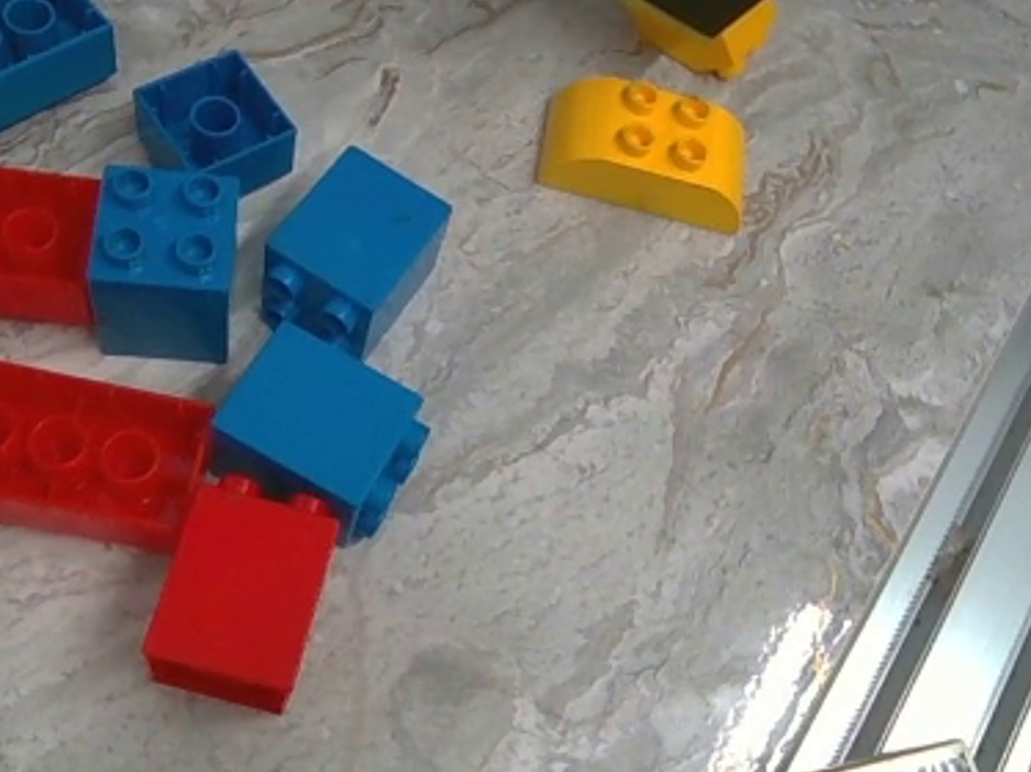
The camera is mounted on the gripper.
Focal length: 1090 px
Going to the small orange-yellow brick @ (x=646, y=147) after the blue brick @ (x=15, y=42), would the gripper head right or left?
Answer: Right.
Which edge of the photo, left or right, is the blue brick @ (x=15, y=42) farther from?
Answer: Right.
